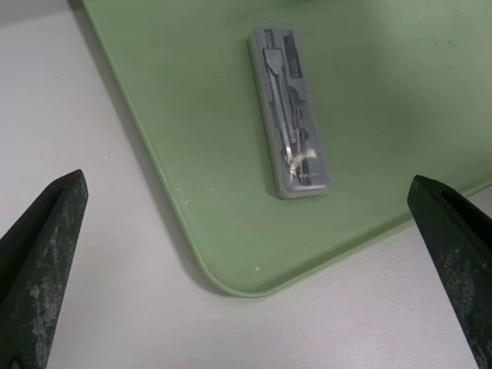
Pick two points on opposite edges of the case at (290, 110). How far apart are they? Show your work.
Actual size ≈ 3.5 cm
Endpoints: (262, 116), (311, 106)
Size in pixels = √((311 − 262)² + (116 − 106)²) = 50 px
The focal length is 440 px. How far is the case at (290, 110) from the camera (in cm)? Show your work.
Distance = focal length × actual size / size in pixels = 440 × 3.5 / 50 = 30.8 cm
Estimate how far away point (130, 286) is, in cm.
25.0
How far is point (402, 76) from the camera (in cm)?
33.1
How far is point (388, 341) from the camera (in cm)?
27.4
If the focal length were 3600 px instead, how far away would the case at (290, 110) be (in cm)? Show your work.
Distance = focal length × actual size / size in pixels = 3600 × 3.5 / 50 = 252.0 cm
